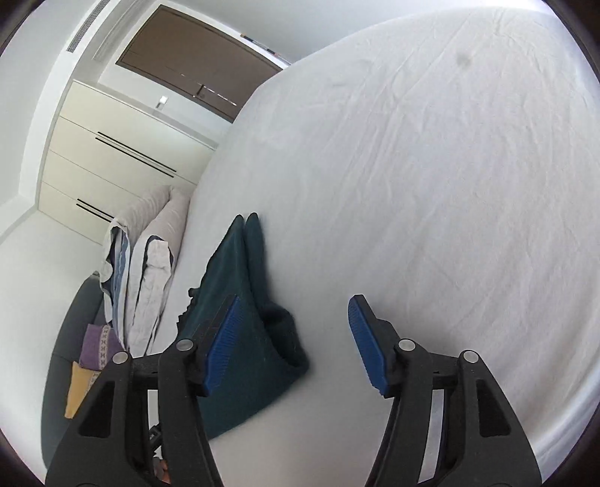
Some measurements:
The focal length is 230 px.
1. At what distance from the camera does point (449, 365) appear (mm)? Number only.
64
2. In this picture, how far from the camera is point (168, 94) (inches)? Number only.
78.2
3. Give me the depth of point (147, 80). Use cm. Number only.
180.3
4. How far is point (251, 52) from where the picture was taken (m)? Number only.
1.968
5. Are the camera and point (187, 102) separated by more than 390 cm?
No
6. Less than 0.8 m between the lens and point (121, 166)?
No
